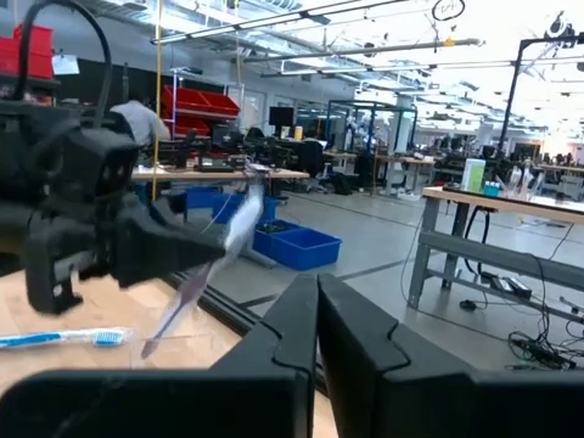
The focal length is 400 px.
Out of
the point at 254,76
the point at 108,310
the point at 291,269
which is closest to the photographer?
the point at 108,310

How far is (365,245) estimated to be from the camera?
3.925 meters

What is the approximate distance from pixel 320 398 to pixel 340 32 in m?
5.531

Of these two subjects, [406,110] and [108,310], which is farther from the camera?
[406,110]

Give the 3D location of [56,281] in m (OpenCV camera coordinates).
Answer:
(-0.147, 0.039, 0.238)

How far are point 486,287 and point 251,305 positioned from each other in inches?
59.27

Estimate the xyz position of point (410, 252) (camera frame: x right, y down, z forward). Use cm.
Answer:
(114.3, 32.5, 385.0)

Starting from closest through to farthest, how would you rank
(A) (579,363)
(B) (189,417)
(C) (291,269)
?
(B) (189,417) → (A) (579,363) → (C) (291,269)

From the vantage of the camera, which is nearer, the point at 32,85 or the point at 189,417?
the point at 189,417

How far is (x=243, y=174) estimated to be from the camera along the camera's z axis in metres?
2.764

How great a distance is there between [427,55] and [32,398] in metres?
6.064

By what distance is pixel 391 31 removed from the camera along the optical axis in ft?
16.974

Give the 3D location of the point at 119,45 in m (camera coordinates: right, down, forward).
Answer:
(-2.149, -2.160, 4.797)

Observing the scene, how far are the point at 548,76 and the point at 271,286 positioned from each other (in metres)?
4.334

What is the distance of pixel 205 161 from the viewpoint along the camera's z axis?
2829 mm

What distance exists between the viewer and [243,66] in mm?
5348

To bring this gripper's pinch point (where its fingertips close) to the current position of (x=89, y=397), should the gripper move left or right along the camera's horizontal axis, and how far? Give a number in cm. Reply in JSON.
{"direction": "left", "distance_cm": 2.4}

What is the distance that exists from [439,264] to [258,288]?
53.32 inches

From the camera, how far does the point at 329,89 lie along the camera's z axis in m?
5.643

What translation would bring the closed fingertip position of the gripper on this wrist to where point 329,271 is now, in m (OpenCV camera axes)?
(0.285, 0.403, 3.039)

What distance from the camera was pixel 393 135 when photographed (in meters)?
5.630

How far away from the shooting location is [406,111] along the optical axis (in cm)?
553.6

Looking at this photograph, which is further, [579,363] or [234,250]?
[579,363]

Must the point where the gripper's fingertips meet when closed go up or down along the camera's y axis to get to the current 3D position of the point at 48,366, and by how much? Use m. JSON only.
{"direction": "down", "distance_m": 0.129}

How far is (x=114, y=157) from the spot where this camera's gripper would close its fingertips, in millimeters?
228

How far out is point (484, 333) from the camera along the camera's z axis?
2440 mm

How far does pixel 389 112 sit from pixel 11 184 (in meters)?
5.793
